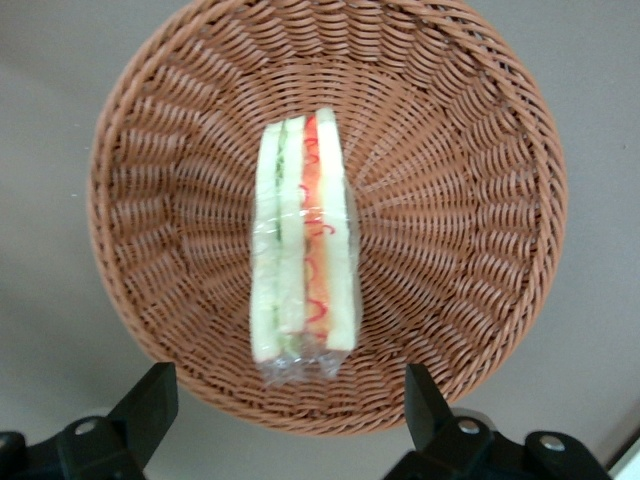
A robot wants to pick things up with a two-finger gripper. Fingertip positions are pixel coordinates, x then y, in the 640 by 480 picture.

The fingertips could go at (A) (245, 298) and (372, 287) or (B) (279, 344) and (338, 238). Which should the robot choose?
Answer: A

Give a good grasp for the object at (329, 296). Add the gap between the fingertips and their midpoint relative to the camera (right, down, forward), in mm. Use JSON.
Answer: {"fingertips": [[233, 241], [373, 217]], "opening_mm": 76, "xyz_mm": [-11, -8, 204]}

